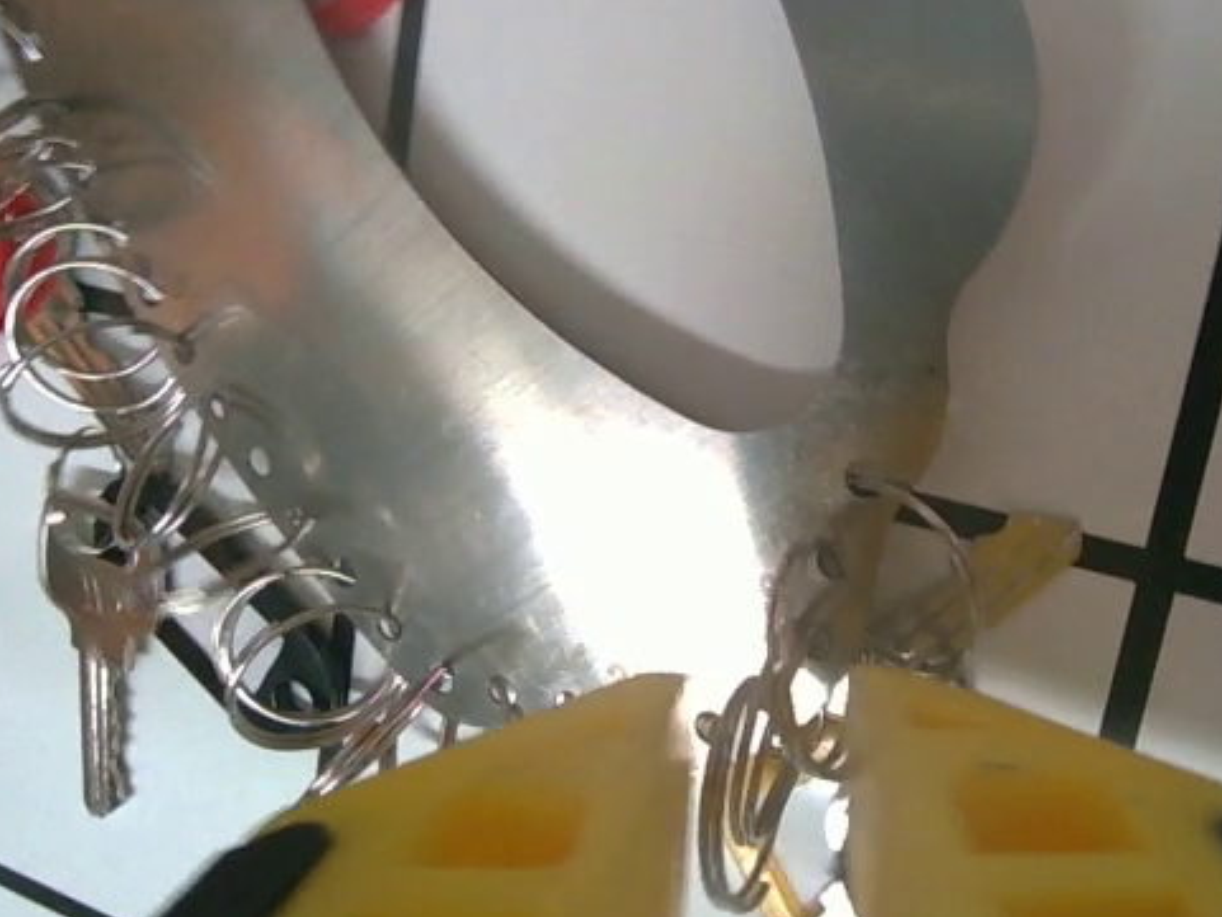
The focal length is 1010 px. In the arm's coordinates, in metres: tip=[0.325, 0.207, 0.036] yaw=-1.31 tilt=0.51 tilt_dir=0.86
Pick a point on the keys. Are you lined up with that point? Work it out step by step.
Keys: at (1014, 560)
Where the gripper would land: (826, 644)
Offset right in the picture ≈ 0.021 m
Offset up in the picture ≈ 0.011 m
Picture right, in the arm's axes = (cos(yaw), sin(yaw)) = (cos(-1.31), sin(-1.31)) = (0.258, -0.966)
Picture up, in the arm's axes = (-sin(yaw), cos(yaw)) = (0.966, 0.258)
Move = offset right * picture right + offset up * picture up = 0.021 * (0.258, -0.966) + 0.011 * (0.966, 0.258) = (0.016, -0.017) m
Goal = tip + move = (0.325, 0.207) + (0.016, -0.017) = (0.341, 0.190) m
Distance to move = sqrt(0.016^2 + (-0.017)^2) = 0.023 m
Lined up (within 0.02 m)? 0.023 >= 0.02, so no
